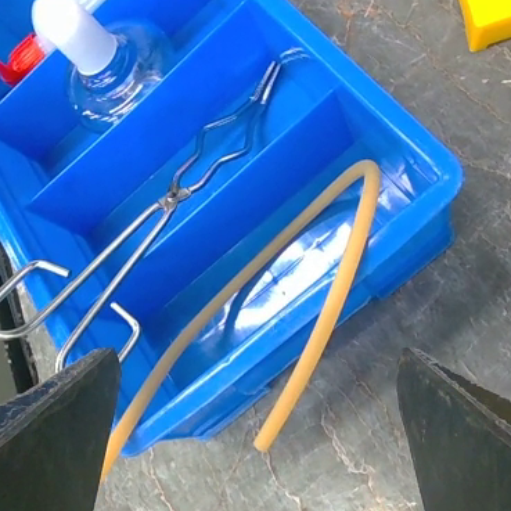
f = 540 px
Which way — left or right — should the gripper slide to avoid the tubing at (366, 168)?

Left

Which 3D move takes the tubing at (366, 168) to the bottle at (122, 60), stated as camera left/right, up/down and forward/back distances?

Left 0.132 m, up 0.080 m and forward 0.067 m

